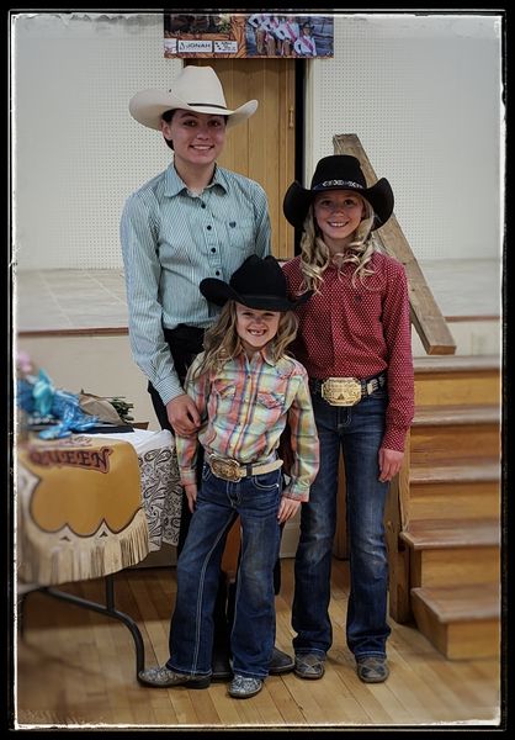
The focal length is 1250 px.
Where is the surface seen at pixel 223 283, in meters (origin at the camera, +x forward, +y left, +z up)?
(2.61, 0.07, 0.18)

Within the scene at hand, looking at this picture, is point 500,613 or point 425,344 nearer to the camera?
point 500,613

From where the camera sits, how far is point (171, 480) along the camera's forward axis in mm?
2832

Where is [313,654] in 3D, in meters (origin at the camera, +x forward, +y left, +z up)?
(2.87, -0.13, -0.65)

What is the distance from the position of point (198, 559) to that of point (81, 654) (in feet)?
1.25

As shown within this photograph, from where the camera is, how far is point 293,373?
264 centimetres

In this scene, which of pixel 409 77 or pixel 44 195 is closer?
pixel 44 195

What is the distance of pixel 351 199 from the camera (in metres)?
2.66

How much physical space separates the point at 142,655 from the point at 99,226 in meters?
1.11

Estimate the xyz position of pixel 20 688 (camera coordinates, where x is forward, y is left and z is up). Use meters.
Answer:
(2.34, 0.45, -0.60)

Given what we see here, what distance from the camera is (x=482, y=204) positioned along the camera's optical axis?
2.40 meters

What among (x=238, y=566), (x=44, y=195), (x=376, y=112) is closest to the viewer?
(x=44, y=195)

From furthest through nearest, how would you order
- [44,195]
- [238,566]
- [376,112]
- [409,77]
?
[376,112], [409,77], [238,566], [44,195]

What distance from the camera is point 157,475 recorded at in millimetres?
2799

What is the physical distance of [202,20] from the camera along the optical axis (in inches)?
95.8

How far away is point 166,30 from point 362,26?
0.38 meters

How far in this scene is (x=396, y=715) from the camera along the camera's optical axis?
2.61m

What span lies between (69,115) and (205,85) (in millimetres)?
302

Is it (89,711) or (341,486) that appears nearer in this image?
(89,711)

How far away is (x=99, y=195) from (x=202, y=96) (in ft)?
2.45

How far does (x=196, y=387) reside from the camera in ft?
8.79

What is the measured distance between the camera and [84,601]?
249cm

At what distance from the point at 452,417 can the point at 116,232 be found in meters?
1.03
